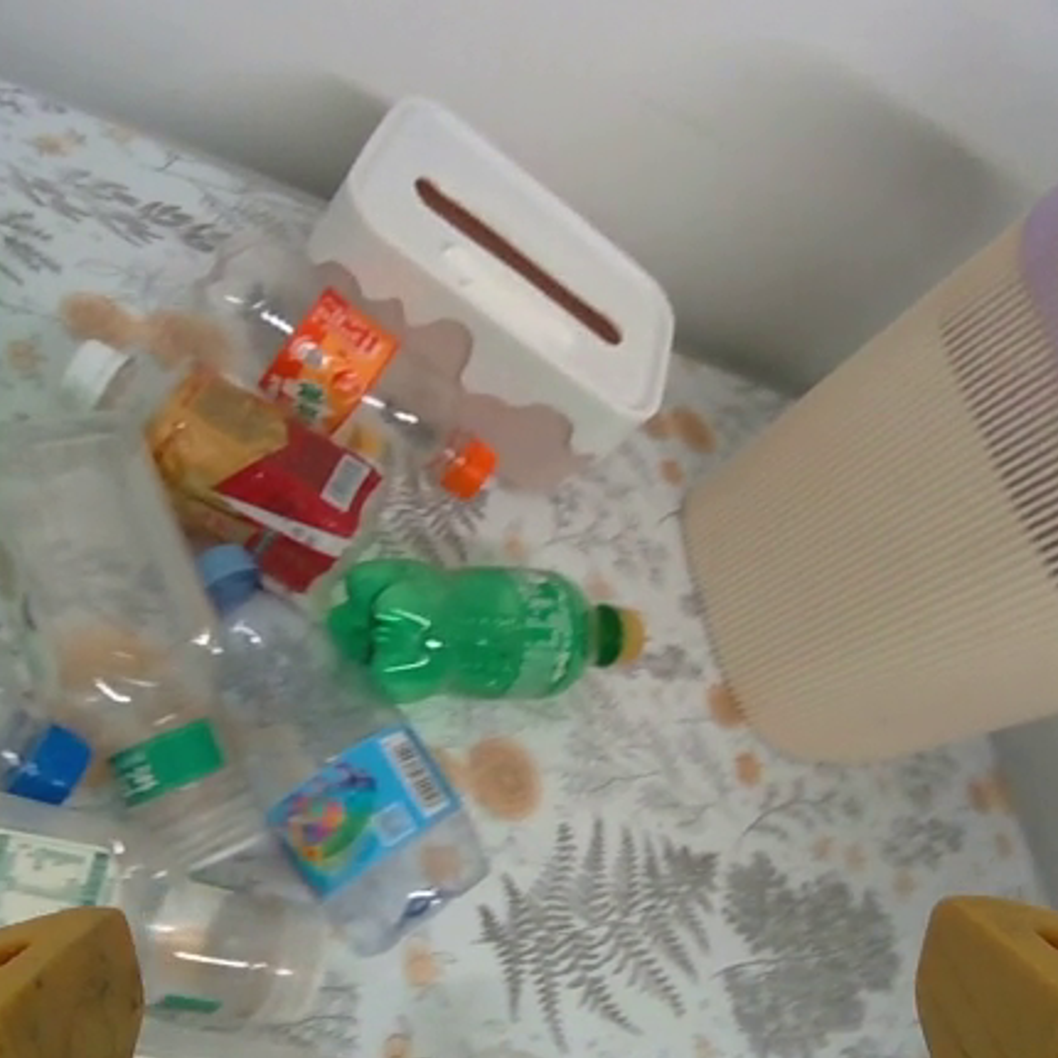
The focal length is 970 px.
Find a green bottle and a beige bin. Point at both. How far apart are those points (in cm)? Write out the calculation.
Green bottle: pixel (478, 628), depth: about 41.1 cm
Beige bin: pixel (1029, 510), depth: about 43.1 cm
Offset in the image plane: about 25.2 cm
Depth offset = 43.1 - 41.1 = 2.0 cm
Straight-line distance = sqrt(offset in the image plane^2 + depth offset^2) = sqrt(25.2^2 + 2.0^2) = 25.3 cm
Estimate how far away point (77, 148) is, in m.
0.47
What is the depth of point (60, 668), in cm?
32.0
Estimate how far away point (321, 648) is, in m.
0.39
